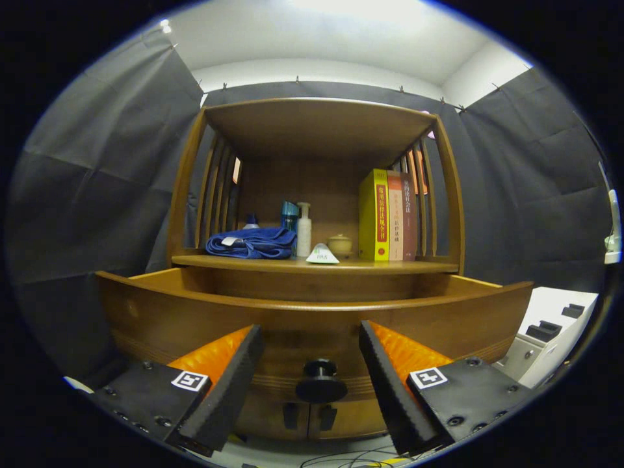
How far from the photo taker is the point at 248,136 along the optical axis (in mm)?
553

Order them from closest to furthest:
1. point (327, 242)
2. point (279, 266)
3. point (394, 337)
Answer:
point (394, 337), point (279, 266), point (327, 242)

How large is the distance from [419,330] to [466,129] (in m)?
1.694

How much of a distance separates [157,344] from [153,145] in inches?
44.21

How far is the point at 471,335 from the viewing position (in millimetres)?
156

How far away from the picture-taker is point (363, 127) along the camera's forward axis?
49.1 centimetres

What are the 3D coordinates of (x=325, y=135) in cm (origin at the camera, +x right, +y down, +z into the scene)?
(4.0, -32.6, 55.4)

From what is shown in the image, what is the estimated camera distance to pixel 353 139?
1.858 ft

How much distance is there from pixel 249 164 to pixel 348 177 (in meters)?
0.385

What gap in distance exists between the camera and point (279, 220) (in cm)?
77.1

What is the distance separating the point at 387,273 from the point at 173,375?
14.44 inches

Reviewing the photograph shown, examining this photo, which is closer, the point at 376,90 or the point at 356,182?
the point at 356,182

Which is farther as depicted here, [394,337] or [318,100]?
[318,100]

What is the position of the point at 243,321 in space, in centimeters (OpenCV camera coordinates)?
(-5.8, 8.4, 15.8)

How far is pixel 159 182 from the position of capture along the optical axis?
876 mm

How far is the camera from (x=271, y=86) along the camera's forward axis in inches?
46.24

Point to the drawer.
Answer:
(313, 318)

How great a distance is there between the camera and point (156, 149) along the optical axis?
81.2 centimetres
